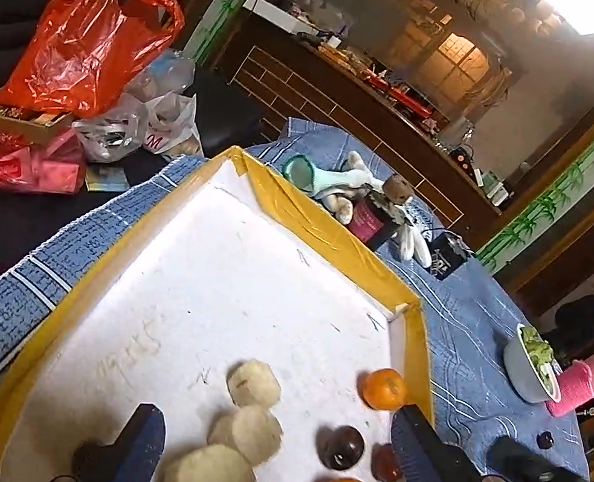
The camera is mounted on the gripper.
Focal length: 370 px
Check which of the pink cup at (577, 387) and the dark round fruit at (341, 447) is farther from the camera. The pink cup
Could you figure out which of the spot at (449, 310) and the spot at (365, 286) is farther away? The spot at (449, 310)
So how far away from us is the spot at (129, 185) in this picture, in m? 0.746m
